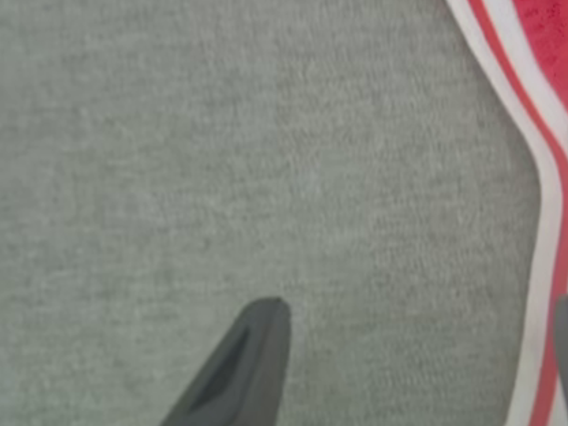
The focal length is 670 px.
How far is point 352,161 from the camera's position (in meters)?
0.156

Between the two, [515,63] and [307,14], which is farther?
[307,14]

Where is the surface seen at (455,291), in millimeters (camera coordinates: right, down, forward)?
(37, 17, 141)

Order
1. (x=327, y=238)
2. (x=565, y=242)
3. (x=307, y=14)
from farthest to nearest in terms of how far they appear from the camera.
(x=307, y=14), (x=327, y=238), (x=565, y=242)

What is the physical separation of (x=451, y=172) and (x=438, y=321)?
34 mm

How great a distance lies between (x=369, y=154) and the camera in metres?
0.156

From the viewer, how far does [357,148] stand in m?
0.157

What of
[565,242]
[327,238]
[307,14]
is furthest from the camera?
[307,14]

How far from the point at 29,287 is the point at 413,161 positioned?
3.54 inches

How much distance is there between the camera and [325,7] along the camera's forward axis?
17.2 centimetres

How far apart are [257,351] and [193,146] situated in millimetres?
80

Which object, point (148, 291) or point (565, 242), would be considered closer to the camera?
point (565, 242)

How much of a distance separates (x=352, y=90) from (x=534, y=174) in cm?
4.7

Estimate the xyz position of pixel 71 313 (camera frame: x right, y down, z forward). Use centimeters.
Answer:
(-4.5, 2.2, 16.0)

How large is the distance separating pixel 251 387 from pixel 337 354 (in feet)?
0.183

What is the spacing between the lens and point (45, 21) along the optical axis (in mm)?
189

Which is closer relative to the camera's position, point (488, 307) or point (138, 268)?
point (488, 307)

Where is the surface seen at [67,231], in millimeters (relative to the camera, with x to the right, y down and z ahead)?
(-47, 5, 166)

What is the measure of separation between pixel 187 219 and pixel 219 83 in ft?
0.113

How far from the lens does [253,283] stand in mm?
152

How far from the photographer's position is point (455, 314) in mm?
140

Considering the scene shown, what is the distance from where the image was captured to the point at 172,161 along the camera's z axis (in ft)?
0.546

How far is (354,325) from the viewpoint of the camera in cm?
14.4
